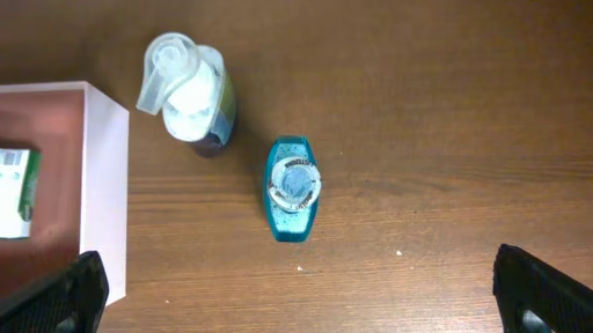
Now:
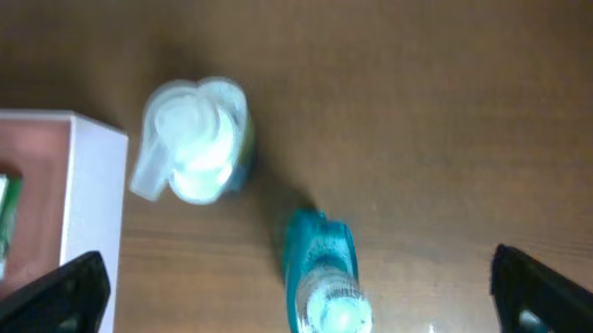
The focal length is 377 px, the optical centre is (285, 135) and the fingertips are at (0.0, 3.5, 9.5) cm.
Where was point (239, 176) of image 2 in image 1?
[222, 123]
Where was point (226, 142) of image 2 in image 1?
[207, 84]
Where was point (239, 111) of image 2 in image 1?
[218, 66]
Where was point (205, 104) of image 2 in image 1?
[190, 50]
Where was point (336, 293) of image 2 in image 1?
[292, 162]
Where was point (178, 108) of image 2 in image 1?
[169, 47]
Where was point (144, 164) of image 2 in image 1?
[145, 89]
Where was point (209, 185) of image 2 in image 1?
[197, 125]
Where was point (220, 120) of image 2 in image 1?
[202, 67]
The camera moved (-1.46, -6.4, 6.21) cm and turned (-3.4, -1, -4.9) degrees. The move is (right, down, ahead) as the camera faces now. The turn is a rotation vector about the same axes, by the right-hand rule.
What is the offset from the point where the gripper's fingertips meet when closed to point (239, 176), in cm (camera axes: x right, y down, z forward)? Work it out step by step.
In image 1: (222, 123)
Lens distortion: small
Corrected for the turn = (222, 123) rotated by (3.4, 1, 4.9) degrees = (231, 96)
Parallax in y = 96 - 176 = -80 px
Pixels from centre = 96 - 135 = -39 px
Depth = (focal length · move down - pixels from centre · move ahead) / parallax = (377 · (-6.4) - (-39) · 6.21) / (-80) = (-2412.8 - (-242.19)) / (-80) = -2170.61 / (-80) = 27.1 cm
Right of the camera = (x - centre x) · depth / focal length = (239 - 285) · 27.1 / 377 = -3.3 cm
Down from the camera = (y - centre y) · depth / focal length = (176 - 135) · 27.1 / 377 = 2.9 cm
From the fingertips = (right, down, depth) - fingertips = (-3.3, 2.9, 27.1) - (0.0, 3.5, 9.5) = (-3.3, -0.6, 17.6) cm
Between the fingers? no
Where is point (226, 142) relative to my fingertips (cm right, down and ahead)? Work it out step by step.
In image 1: (207, 84)
Lens distortion: small
Corrected for the turn = (207, 84) rotated by (3.4, 1, 4.9) degrees = (219, 55)
Parallax in y = 55 - 142 = -87 px
Pixels from centre = 55 - 135 = -80 px
Depth = (focal length · move down - pixels from centre · move ahead) / parallax = (377 · (-6.4) - (-80) · 6.21) / (-87) = (-2412.8 - (-496.8)) / (-87) = -1916 / (-87) = 22.0 cm
Right of the camera = (x - centre x) · depth / focal length = (226 - 285) · 22.0 / 377 = -3.4 cm
Down from the camera = (y - centre y) · depth / focal length = (142 - 135) · 22.0 / 377 = 0.4 cm
From the fingertips = (right, down, depth) - fingertips = (-3.4, 0.4, 22.0) - (0.0, 3.5, 9.5) = (-3.4, -3.1, 12.5) cm
Between the fingers? no
